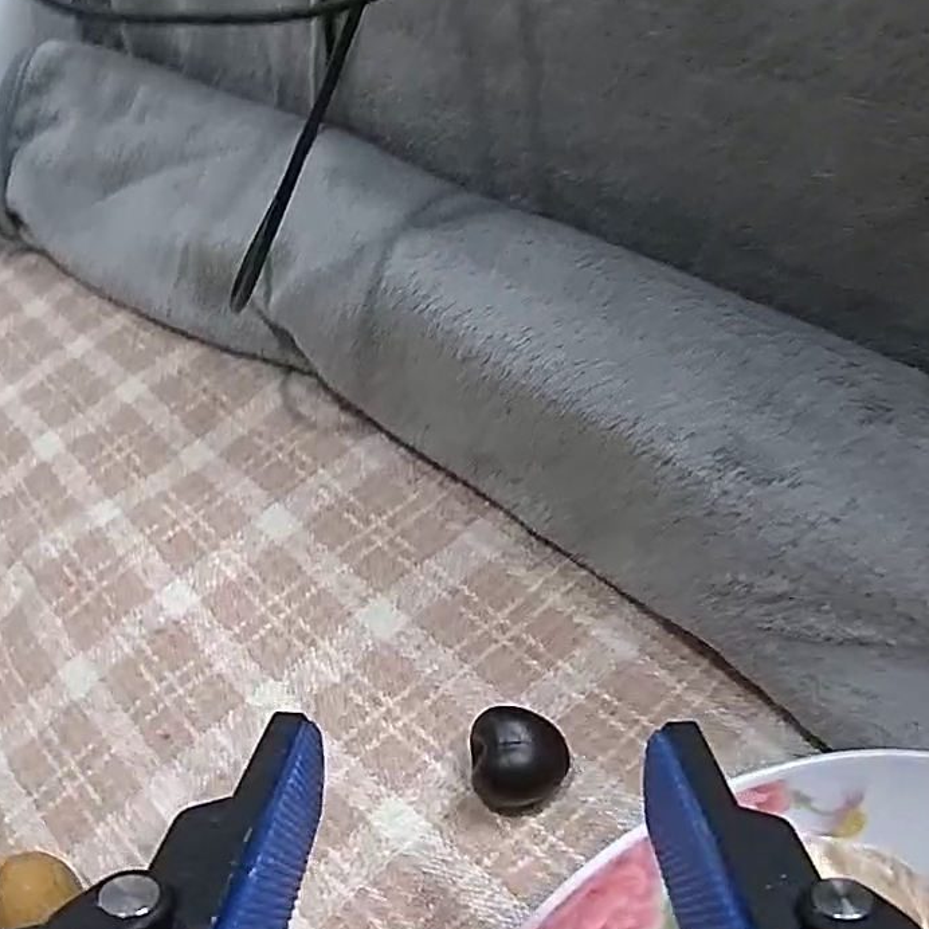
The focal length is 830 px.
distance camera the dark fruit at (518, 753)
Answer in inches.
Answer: 7.3 in
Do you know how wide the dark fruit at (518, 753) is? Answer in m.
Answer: 0.024 m
